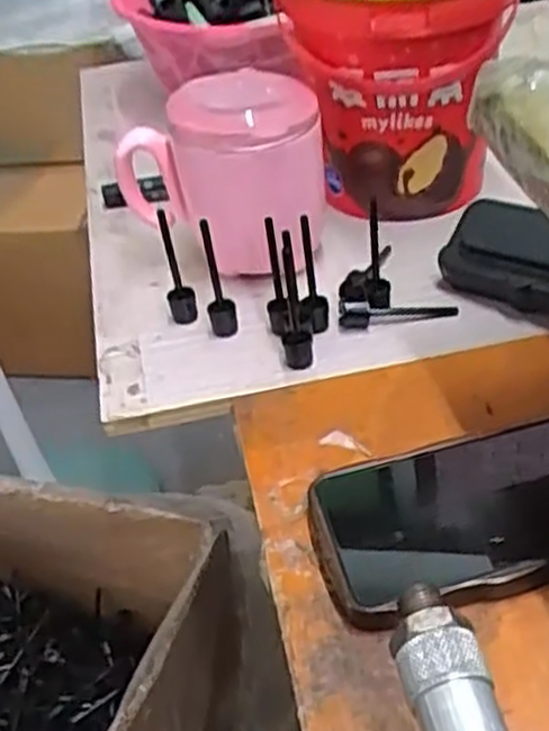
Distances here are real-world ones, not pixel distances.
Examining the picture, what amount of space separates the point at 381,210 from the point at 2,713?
0.66 m

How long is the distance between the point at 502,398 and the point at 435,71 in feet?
0.63

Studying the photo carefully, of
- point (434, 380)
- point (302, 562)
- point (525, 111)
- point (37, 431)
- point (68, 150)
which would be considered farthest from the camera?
point (68, 150)

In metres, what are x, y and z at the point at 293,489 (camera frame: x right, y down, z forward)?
(0.008, 0.055, 0.377)

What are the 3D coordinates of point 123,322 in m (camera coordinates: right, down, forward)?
(-0.081, -0.021, 0.498)

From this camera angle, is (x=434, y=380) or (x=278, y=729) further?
(x=278, y=729)

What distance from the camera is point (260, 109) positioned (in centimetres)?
46.1

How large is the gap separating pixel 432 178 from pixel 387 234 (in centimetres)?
4.1

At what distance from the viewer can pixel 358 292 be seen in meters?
0.48

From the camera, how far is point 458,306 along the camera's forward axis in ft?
1.55

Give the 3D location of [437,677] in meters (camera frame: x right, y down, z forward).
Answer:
(0.042, 0.081, 0.214)

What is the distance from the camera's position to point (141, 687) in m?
0.61

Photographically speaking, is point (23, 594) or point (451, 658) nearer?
point (451, 658)

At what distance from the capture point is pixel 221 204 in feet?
1.73

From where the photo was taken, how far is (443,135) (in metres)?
0.51

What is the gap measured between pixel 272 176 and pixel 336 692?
28.9 centimetres

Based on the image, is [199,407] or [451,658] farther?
[199,407]

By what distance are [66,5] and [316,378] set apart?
113.5 cm

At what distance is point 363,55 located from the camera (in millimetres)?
483

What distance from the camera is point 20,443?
135.4 cm

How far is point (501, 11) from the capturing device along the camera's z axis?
491 mm

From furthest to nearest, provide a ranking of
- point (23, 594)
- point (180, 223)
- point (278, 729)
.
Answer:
point (23, 594) > point (278, 729) > point (180, 223)

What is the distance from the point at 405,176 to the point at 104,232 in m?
0.19
